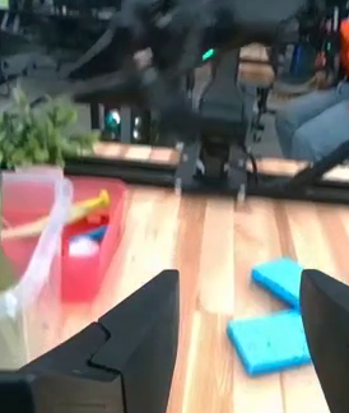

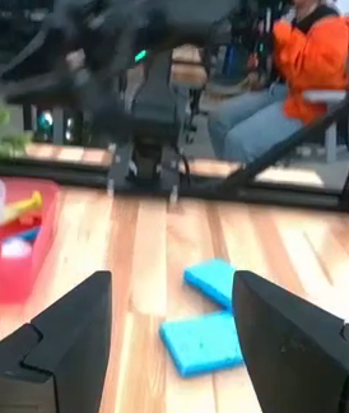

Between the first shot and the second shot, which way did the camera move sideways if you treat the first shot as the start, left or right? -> right
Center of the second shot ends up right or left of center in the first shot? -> right
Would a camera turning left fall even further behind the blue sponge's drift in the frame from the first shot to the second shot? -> no
